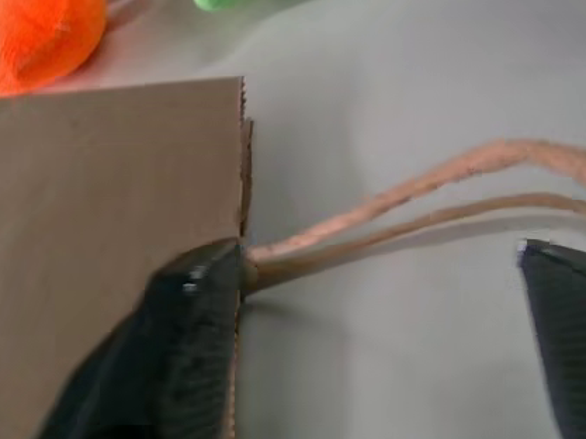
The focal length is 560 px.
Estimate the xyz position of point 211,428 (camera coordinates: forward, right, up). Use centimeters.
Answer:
(7.8, -1.1, -2.9)

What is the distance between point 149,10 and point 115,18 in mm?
19

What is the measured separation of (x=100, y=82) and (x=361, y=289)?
0.492 feet

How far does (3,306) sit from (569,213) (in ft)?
0.41

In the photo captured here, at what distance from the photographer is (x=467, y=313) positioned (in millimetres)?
108

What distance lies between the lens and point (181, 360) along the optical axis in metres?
0.07

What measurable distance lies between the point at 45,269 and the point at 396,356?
0.08 meters

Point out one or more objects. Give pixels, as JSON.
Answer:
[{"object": "handle cords", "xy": [467, 186]}]

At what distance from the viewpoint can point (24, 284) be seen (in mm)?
131

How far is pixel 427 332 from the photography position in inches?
4.35

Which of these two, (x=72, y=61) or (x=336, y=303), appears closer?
(x=336, y=303)

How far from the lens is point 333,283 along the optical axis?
12.5cm

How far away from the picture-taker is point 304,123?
156mm

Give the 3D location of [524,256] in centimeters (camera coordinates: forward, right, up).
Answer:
(9.6, 4.1, -0.7)

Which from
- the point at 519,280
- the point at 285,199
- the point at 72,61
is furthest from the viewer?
the point at 72,61

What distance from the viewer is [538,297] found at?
3.54 inches

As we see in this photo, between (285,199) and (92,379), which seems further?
(285,199)

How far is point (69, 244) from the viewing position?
0.442ft
